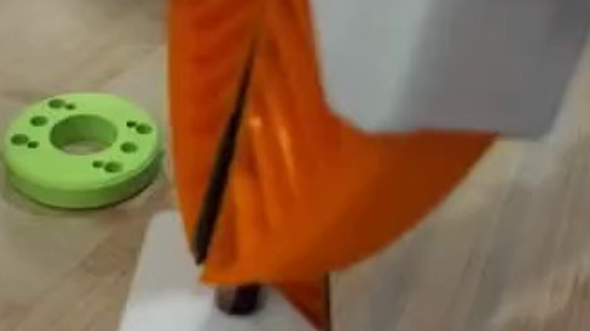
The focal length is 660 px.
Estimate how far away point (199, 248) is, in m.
0.146
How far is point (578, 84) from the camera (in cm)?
58.6
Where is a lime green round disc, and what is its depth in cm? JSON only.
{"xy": [82, 140], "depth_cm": 41.2}
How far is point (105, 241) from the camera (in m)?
0.355
